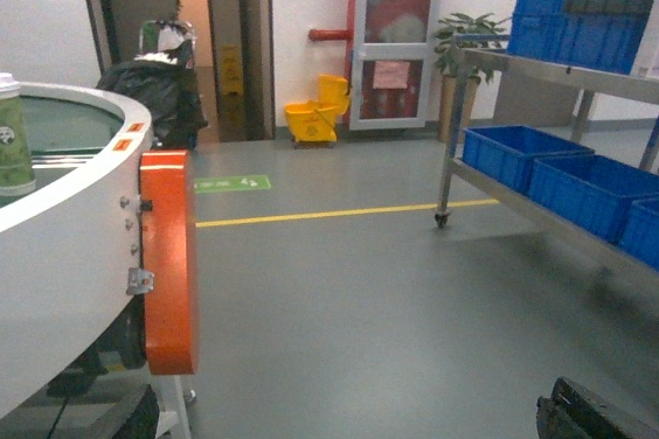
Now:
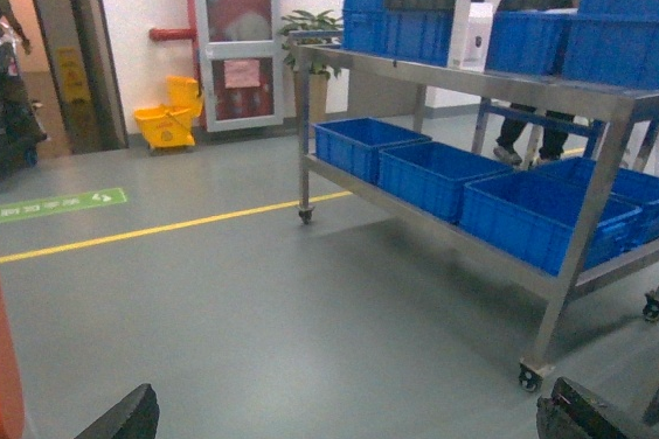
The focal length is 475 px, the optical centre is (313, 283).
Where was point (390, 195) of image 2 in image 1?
[541, 206]
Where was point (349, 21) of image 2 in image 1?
[519, 25]
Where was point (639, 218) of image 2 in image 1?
out of view
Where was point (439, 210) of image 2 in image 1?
[597, 227]
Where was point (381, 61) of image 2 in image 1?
[553, 67]
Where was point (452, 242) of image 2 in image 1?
[607, 261]
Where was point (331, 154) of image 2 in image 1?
[479, 160]
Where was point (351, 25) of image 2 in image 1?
[520, 29]
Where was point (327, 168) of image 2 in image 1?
[473, 174]
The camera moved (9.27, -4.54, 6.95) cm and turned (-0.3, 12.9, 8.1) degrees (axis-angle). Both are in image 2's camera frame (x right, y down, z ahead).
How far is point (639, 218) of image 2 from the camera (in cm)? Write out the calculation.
In image 1: out of view, so can't triangulate
Depth by eye ~ 146.1 cm
